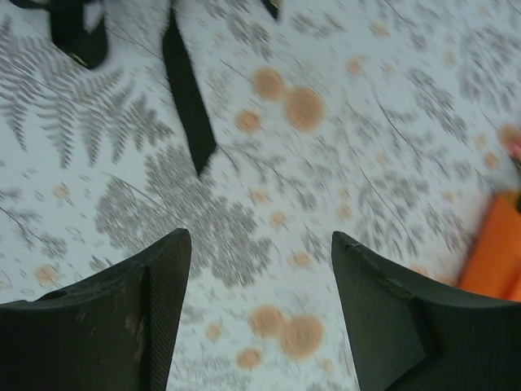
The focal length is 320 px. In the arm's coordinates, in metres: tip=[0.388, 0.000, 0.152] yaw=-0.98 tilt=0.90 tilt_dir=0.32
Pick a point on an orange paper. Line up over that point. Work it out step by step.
Orange paper: at (492, 268)
Going straight down, the gripper lands at: (212, 215)
Offset right in the image ≈ 0.282 m
Offset up in the image ≈ -0.059 m
Image right, in the arm's axes = (cos(yaw), sin(yaw)) = (cos(-0.98), sin(-0.98)) = (0.557, -0.830)
Image up, in the arm's axes = (-sin(yaw), cos(yaw)) = (0.830, 0.557)
Move = offset right × image right + offset up × image up = 0.282 × (0.557, -0.830) + (-0.059) × (0.830, 0.557) = (0.108, -0.267) m
Target = tip + move = (0.388, 0.000) + (0.108, -0.267) = (0.496, -0.267) m
Distance to move = √(0.108² + (-0.267)²) = 0.288 m
Lined up to begin with (within 0.02 m)? 0.288 ≥ 0.02, so no
